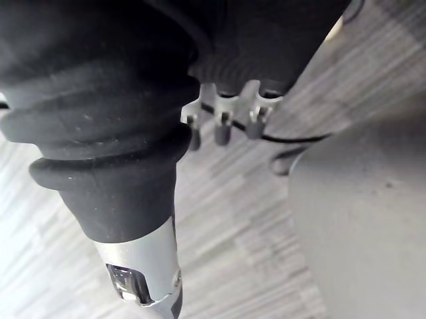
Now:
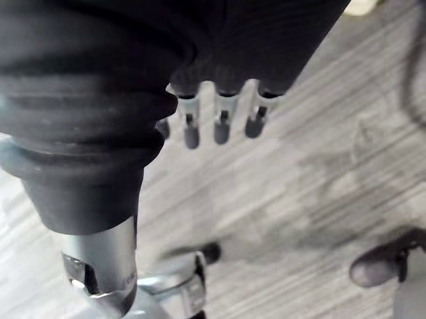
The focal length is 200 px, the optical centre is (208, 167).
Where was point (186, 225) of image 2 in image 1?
hidden
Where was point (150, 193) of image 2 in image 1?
hidden
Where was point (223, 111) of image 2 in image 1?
on the gripper
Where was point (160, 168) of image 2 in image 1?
hidden
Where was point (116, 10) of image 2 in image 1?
on the gripper
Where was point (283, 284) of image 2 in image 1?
[254, 302]
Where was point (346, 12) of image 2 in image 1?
hidden
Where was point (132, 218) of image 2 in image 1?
on the gripper
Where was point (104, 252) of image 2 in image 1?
on the gripper
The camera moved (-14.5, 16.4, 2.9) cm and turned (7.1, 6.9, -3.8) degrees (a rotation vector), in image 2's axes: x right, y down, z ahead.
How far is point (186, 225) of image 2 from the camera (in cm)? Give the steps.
Same point in image 1: hidden, so can't triangulate
Depth ≈ 56.0 cm
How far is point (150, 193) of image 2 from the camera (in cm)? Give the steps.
Same point in image 1: hidden, so can't triangulate
Depth ≈ 60.2 cm
